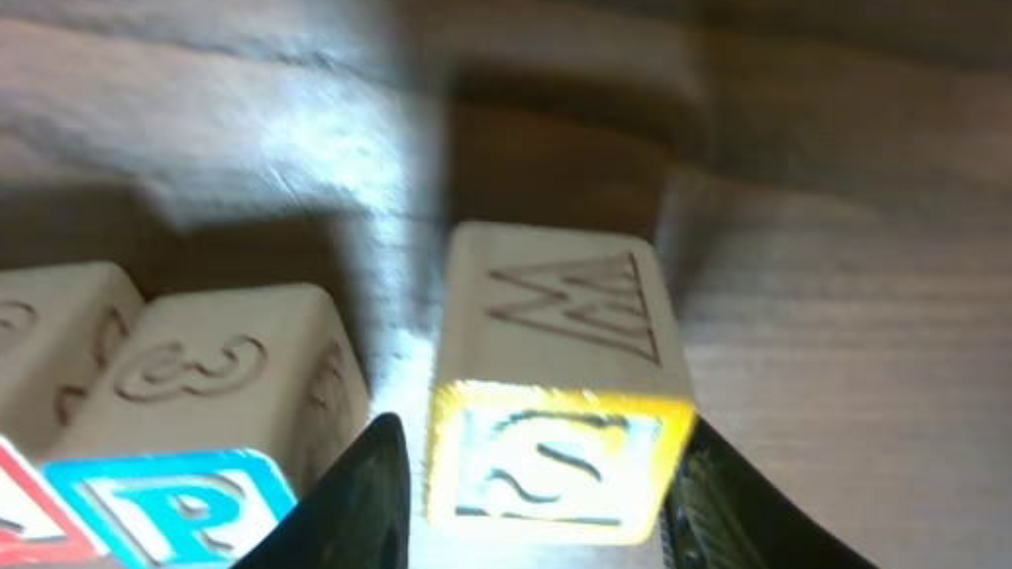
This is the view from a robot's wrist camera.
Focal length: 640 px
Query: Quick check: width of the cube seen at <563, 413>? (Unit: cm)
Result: approx. 2.9cm
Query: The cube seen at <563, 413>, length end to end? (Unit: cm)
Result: approx. 4.1cm
